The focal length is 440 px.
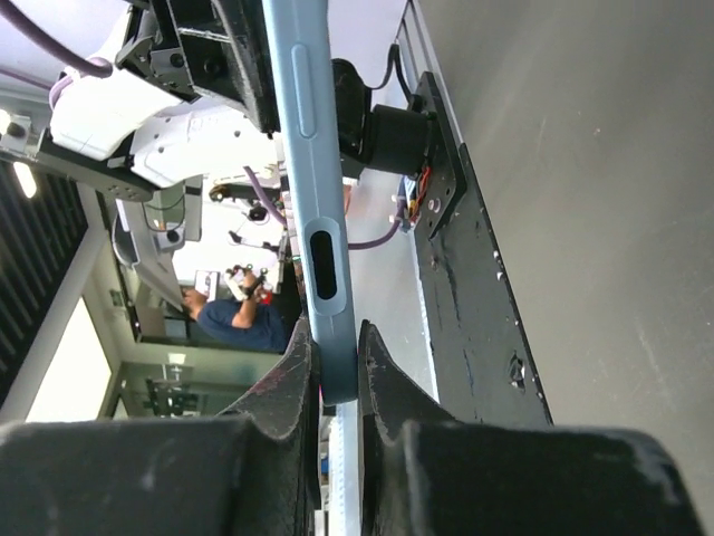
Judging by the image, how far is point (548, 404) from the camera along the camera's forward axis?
23.2cm

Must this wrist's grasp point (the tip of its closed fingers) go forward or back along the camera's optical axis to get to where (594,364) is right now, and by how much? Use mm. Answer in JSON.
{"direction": "forward", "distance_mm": 55}

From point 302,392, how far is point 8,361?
4484 mm

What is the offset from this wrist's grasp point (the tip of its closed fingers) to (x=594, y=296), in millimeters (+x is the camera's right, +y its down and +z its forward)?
(118, -8, 60)

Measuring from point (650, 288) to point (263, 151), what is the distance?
1.117 ft

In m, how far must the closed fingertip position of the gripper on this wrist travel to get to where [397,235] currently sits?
0.387

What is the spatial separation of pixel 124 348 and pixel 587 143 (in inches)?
199.47

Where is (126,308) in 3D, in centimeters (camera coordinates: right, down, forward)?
(-233.2, 37.5, 439.8)

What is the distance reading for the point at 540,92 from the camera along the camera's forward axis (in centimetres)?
27.4

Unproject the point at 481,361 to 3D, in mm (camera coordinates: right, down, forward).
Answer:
(86, 62, 301)

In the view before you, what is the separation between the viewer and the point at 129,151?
1.488ft

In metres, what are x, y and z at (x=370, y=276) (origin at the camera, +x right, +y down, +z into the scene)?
(0.020, 0.007, 0.634)

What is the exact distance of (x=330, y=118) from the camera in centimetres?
9.2

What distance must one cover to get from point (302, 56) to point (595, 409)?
0.197 m

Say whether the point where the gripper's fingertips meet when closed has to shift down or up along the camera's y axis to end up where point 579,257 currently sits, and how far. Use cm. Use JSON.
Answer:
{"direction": "up", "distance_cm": 2.7}

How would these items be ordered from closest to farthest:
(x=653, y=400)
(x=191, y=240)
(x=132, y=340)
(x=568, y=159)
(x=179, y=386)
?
(x=653, y=400)
(x=568, y=159)
(x=191, y=240)
(x=132, y=340)
(x=179, y=386)

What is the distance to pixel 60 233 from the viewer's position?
3.863 m

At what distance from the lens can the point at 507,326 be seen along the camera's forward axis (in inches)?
10.93

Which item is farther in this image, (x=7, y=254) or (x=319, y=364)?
(x=7, y=254)

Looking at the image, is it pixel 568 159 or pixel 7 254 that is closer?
pixel 568 159

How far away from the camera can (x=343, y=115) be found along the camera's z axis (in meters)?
0.382

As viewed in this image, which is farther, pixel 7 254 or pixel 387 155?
pixel 7 254

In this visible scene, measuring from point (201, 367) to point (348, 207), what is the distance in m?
4.454

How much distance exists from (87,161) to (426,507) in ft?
1.664

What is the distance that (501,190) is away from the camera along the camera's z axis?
0.308m

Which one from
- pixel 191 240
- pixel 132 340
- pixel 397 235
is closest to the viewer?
pixel 397 235

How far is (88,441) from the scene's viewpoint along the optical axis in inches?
1.30
